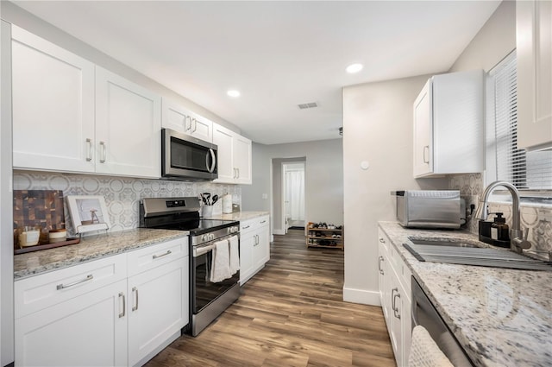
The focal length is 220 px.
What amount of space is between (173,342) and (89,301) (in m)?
0.93

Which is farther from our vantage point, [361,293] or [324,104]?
[324,104]

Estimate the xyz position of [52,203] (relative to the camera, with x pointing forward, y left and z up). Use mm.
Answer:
(1533, 1564, -139)

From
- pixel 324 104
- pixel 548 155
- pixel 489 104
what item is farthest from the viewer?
pixel 324 104

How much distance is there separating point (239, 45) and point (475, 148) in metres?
1.97

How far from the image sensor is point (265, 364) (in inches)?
63.7

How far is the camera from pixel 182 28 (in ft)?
5.24

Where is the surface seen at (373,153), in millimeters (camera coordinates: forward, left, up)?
(2486, -1099, 342)

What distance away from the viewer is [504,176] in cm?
155

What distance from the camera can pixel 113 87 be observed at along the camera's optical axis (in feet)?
5.58

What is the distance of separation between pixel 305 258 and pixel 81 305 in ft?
11.3

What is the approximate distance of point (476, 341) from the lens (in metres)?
0.50

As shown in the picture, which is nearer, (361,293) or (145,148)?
(145,148)

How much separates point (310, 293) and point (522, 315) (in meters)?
2.36

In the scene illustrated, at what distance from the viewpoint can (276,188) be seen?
21.0 ft

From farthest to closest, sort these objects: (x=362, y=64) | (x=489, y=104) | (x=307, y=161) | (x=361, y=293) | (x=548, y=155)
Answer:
1. (x=307, y=161)
2. (x=361, y=293)
3. (x=362, y=64)
4. (x=489, y=104)
5. (x=548, y=155)

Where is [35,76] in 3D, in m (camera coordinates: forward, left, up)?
(1.26, 1.38, 0.61)

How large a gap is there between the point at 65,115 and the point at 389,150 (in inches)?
110

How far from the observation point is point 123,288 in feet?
4.68

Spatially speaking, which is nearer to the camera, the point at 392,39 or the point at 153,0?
the point at 153,0

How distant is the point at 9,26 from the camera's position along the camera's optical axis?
1.00 m

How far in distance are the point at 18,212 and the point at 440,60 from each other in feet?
11.3

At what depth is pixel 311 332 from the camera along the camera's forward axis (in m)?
1.98
